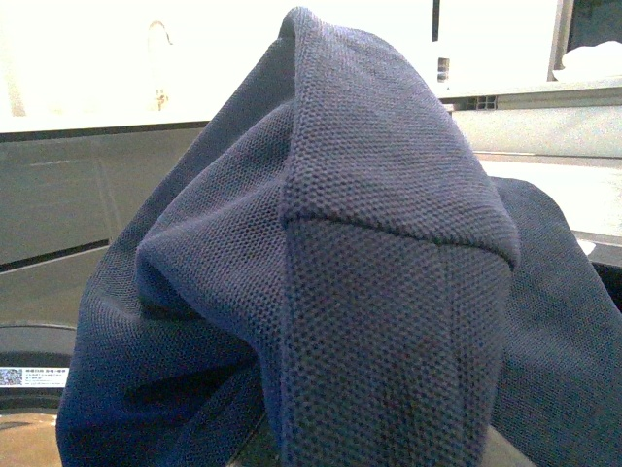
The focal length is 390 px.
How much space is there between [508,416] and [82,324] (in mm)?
112

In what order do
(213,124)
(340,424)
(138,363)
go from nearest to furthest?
(340,424) < (138,363) < (213,124)

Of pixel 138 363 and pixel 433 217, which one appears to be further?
pixel 138 363

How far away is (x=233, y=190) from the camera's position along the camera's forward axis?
0.279 feet

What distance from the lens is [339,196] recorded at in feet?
0.196

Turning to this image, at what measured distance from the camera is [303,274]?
58mm

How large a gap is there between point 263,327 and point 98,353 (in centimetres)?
5.6

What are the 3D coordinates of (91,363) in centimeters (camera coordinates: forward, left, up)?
(9.5, 5.4, -3.1)

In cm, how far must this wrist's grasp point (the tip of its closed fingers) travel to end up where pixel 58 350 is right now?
36.3

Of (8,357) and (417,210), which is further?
(8,357)

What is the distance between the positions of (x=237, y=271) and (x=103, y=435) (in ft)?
0.235

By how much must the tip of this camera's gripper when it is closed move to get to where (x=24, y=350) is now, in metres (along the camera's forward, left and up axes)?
(0.248, 0.268, -0.080)

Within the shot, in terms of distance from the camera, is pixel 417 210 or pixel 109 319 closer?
pixel 417 210

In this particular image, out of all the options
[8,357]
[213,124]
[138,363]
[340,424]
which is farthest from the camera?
[8,357]

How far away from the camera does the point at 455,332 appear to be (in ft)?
0.196

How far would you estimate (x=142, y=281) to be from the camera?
9.0cm

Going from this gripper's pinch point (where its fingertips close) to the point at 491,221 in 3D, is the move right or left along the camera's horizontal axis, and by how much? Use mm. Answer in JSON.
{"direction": "right", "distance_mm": 22}

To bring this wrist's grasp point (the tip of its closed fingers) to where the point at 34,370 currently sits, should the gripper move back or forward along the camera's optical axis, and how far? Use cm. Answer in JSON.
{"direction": "forward", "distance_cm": 24.6}

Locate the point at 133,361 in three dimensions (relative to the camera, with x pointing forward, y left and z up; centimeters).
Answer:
(8.8, 4.1, -2.8)

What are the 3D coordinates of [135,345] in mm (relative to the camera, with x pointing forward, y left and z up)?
(89, 41, -25)

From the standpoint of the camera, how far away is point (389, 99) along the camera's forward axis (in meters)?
0.077

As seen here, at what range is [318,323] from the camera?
5.7cm

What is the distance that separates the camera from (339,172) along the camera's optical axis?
0.062 metres

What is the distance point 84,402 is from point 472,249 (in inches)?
3.91

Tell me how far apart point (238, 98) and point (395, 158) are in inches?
2.31

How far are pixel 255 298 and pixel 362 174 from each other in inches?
1.06

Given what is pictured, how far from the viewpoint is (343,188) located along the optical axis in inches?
2.38
